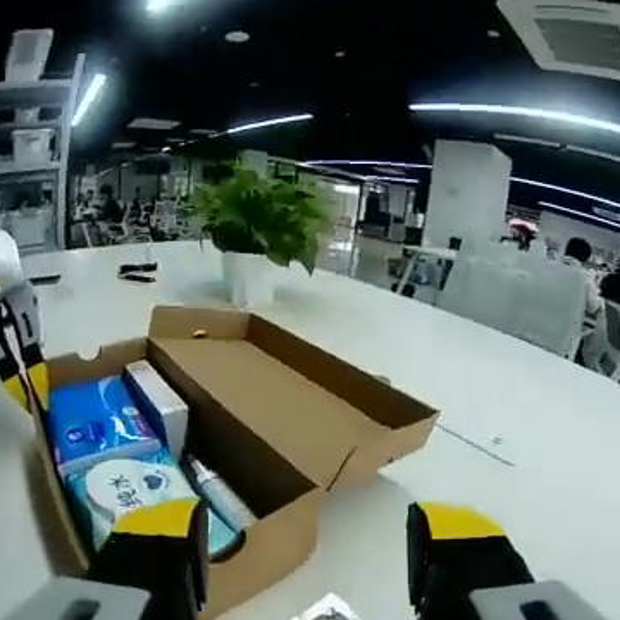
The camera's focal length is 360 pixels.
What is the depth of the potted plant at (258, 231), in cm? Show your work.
Real span ≈ 27.4 cm
Opposite edges: (218, 249), (324, 204)
Span in pixels = √((324 − 218)² + (249 − 204)²) = 115 px
Depth = focal length × real span ÷ span in pixels = 360 × 27.4 ÷ 115 = 85.8 cm
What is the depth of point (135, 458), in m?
0.270
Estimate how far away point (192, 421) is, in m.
0.343
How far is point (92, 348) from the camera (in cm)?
56.4
